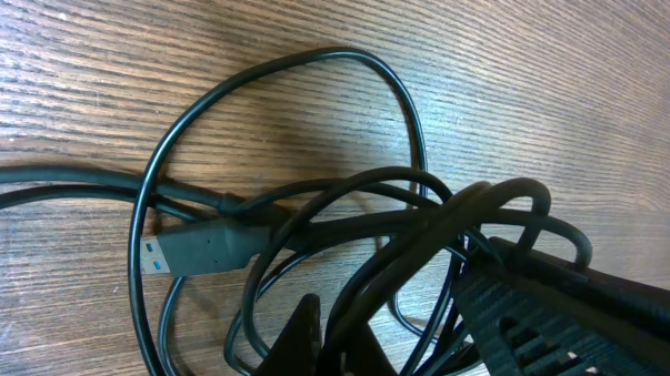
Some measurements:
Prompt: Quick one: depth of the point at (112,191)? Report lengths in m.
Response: It's 0.102m away.

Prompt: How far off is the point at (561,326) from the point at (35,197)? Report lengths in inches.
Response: Straight line: 5.4in.

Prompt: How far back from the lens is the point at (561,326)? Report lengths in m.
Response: 0.087m or so.

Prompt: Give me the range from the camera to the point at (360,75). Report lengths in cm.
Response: 12.7cm, roughly.

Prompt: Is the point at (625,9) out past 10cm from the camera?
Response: Yes

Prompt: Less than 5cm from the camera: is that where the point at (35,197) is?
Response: No

